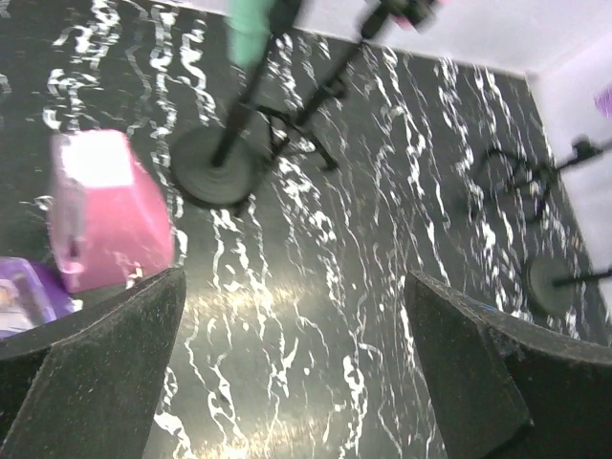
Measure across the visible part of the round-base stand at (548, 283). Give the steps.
True span ≈ 10.2 cm
Opposite edges: (543, 256), (554, 315)
Span in pixels = √((554 − 543)² + (315 − 256)²) = 60 px
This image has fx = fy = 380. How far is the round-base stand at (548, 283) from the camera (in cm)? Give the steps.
Depth = focal length × true span ÷ span in pixels = 380 × 10.2 ÷ 60 = 64.6 cm
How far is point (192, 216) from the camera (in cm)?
44.2
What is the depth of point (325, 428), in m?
0.430
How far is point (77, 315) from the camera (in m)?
0.096
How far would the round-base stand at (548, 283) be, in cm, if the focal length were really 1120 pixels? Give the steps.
Depth = focal length × true span ÷ span in pixels = 1120 × 10.2 ÷ 60 = 190.4 cm
